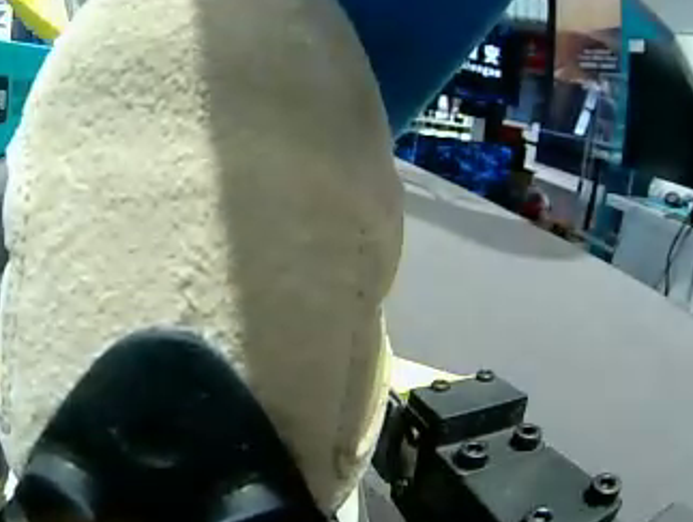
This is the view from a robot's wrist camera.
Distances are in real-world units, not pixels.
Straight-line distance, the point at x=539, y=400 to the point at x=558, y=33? around 4.57 m
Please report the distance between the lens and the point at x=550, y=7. around 3.65 m
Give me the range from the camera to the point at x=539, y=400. around 0.18 m
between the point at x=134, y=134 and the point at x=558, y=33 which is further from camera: the point at x=558, y=33
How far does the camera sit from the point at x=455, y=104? around 2.91 m
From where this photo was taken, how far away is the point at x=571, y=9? around 3.43 m
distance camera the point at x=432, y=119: around 2.80 m
